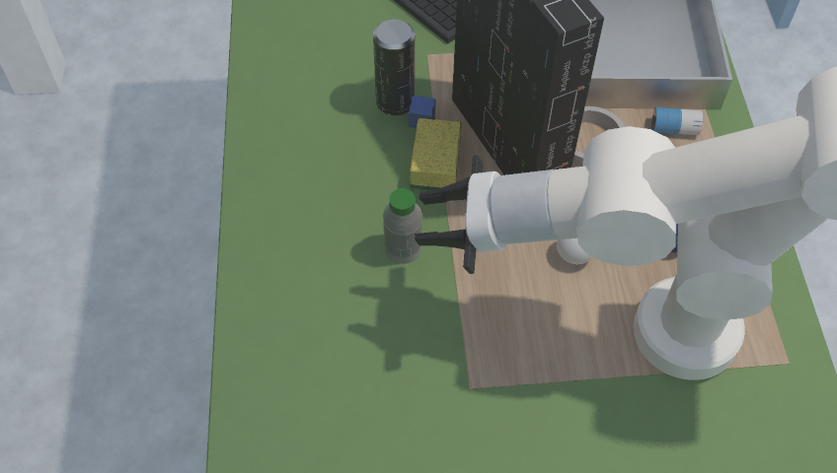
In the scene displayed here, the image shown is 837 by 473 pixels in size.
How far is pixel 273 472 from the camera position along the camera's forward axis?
3.476ft

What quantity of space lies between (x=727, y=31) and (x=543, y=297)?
5.142ft

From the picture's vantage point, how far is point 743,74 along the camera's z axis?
2.406 m

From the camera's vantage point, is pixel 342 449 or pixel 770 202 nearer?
pixel 770 202

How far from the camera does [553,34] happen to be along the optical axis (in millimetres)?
1007

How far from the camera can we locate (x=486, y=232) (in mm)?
981

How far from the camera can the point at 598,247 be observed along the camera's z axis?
37.35 inches

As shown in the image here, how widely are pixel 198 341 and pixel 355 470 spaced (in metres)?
1.002

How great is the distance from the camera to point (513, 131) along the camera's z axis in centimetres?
119.8

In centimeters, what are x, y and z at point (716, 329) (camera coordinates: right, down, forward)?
(32.5, 10.2, 107.7)

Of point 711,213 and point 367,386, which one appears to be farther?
point 367,386

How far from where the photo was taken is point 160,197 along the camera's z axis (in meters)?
2.189

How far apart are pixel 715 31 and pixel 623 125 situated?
0.207 meters

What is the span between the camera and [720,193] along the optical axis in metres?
0.880

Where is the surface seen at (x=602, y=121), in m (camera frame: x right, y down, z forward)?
(0.248, -0.155, 1.326)

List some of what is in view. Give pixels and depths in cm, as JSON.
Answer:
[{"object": "box", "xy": [525, 77], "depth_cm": 110.7}, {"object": "battery", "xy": [677, 121], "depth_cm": 129.9}]

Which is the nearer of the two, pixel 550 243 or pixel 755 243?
pixel 755 243

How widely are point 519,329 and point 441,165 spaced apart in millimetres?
236
